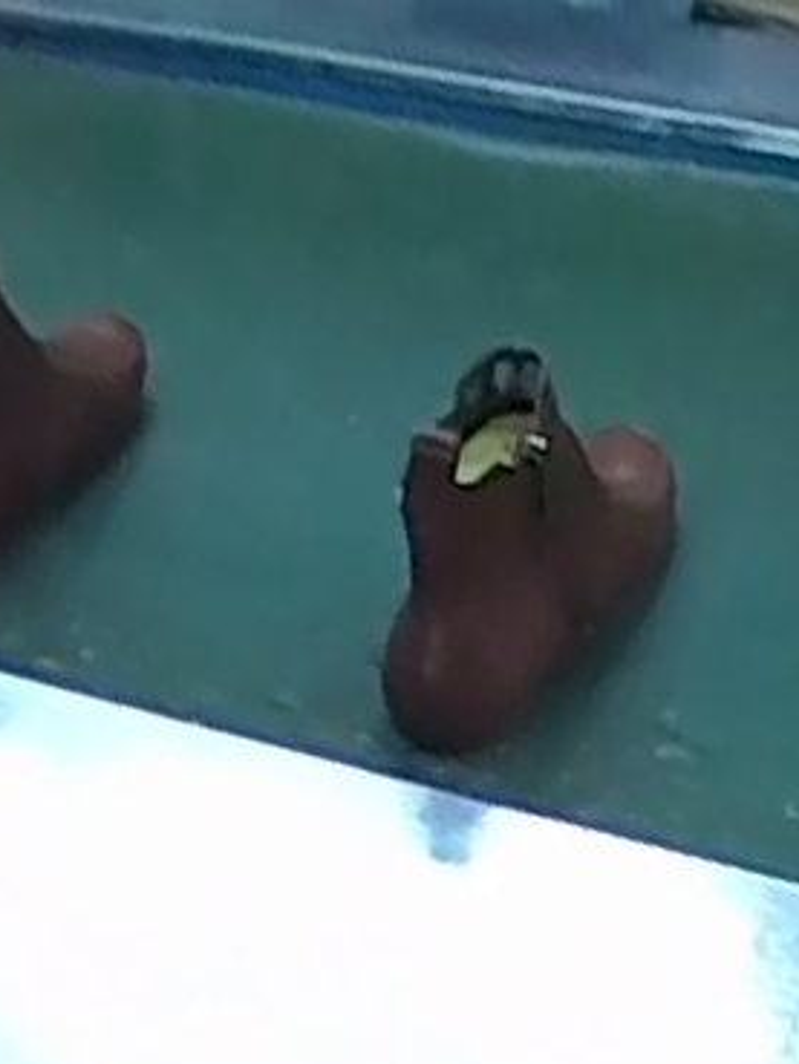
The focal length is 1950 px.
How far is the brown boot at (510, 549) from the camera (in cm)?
83.9
